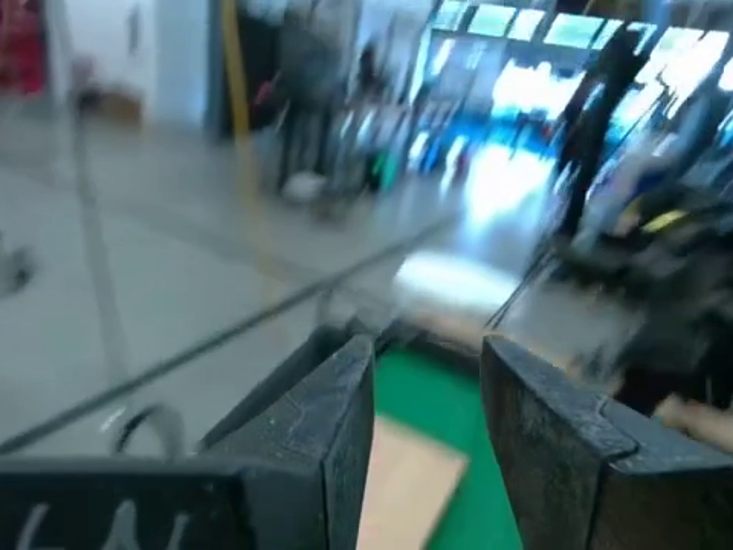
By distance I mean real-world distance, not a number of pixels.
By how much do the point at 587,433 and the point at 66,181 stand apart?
4527mm

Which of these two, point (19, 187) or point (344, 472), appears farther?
point (19, 187)

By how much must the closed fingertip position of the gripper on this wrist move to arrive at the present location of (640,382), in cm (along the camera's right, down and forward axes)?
(34.9, 12.3, 52.8)

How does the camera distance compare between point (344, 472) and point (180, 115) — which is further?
point (180, 115)

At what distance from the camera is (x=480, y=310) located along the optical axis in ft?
4.691

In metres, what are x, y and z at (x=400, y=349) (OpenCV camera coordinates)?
(0.053, 0.113, 0.750)

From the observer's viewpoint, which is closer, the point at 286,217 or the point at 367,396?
the point at 367,396

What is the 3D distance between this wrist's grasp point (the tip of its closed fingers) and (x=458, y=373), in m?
0.625

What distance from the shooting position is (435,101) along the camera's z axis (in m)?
4.451

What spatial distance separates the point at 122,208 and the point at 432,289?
279.5 centimetres

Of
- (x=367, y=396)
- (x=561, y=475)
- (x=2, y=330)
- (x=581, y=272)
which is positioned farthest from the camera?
(x=2, y=330)

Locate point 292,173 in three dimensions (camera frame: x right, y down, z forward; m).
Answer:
(-0.605, -0.833, 4.103)

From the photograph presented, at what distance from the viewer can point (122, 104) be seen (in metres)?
5.506

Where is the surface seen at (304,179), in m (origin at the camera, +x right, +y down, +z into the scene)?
(-0.515, -0.798, 4.182)

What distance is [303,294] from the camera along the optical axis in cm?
274.6

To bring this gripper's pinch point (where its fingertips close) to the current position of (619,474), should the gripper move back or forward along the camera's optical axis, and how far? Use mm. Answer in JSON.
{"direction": "back", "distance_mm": 55}

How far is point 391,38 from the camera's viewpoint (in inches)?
169.11

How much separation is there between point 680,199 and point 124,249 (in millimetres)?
2905

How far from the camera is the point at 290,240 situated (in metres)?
3.409

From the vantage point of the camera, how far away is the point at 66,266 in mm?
2640

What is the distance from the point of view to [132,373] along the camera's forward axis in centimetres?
193.2

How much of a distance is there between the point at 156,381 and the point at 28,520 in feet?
6.810

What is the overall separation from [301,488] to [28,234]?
3473mm

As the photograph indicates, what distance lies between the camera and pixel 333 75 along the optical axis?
381.0 centimetres

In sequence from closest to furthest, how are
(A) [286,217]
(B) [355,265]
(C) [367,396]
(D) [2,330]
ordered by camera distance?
(C) [367,396], (D) [2,330], (B) [355,265], (A) [286,217]

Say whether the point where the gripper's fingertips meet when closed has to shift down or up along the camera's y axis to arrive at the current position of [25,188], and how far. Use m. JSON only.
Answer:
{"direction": "up", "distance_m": 0.630}

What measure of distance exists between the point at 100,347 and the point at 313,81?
2587 millimetres
